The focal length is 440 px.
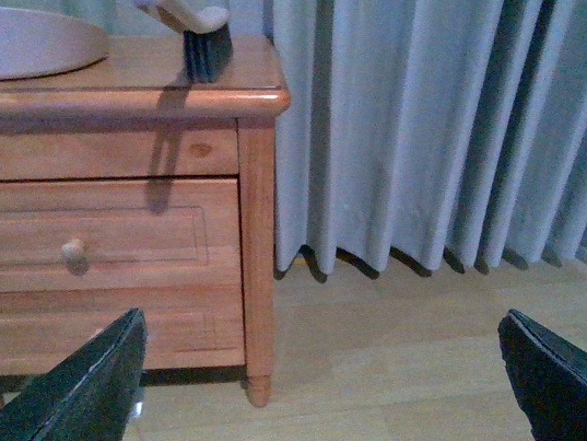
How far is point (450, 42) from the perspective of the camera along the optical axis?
2.450 ft

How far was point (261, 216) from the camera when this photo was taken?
1.610 ft

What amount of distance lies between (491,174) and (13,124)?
0.791 meters

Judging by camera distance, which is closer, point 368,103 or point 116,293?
point 116,293

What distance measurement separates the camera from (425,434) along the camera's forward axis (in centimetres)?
68.3

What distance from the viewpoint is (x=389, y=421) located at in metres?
0.698

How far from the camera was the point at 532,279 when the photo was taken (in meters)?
1.020

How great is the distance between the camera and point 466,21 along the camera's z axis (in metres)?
0.730

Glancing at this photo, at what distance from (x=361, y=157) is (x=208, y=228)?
0.440 meters

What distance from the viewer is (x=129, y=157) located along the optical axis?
44.3cm

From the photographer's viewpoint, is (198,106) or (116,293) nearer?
(198,106)

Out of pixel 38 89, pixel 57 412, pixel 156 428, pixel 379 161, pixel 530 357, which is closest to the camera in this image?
pixel 57 412

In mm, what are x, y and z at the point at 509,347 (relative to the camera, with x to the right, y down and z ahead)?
(49, 29, 98)

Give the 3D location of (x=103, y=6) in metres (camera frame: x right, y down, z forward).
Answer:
(-0.300, -0.338, 0.681)

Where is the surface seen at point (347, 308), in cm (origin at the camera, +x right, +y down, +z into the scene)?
(11.5, 18.8, 93.4)

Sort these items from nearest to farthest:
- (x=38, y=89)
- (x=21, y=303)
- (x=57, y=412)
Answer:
(x=57, y=412) → (x=38, y=89) → (x=21, y=303)

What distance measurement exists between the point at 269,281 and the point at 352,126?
394mm

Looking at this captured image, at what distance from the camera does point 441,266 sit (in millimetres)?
1051

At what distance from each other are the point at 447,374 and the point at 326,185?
1.351ft

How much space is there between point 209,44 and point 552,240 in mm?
899

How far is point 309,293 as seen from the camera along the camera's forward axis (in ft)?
3.163

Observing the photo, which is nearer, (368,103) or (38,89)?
(38,89)

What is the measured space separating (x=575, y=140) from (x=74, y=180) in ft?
2.812
